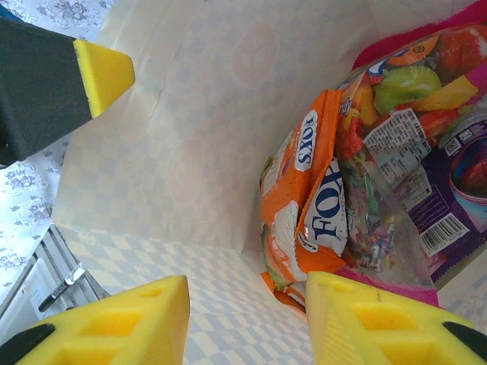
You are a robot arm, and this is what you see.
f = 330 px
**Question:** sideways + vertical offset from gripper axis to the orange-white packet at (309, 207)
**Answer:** 41 millimetres right, 39 millimetres down

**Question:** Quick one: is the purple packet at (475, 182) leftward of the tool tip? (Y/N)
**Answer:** N

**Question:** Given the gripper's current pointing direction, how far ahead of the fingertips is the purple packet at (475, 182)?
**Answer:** 131 millimetres

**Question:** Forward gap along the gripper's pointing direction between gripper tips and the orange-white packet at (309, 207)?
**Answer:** 104 millimetres

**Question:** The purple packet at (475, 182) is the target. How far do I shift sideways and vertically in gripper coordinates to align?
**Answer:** 164 millimetres right, 36 millimetres down

